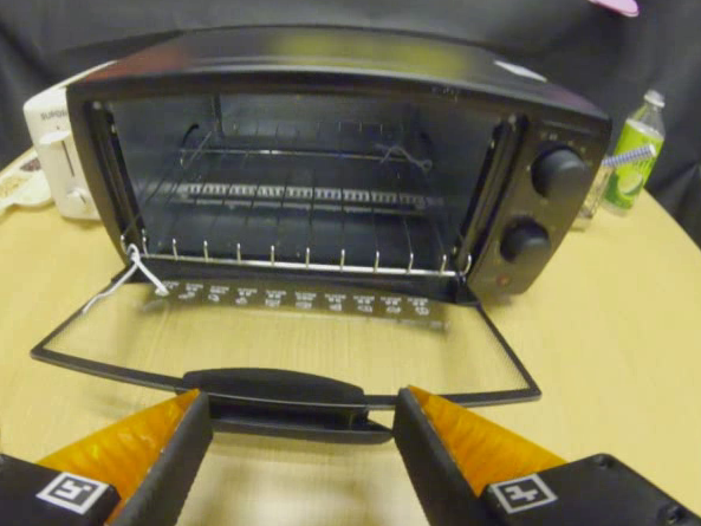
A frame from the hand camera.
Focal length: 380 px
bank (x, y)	Bank not visible.
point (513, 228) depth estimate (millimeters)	238
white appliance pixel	(60, 150)
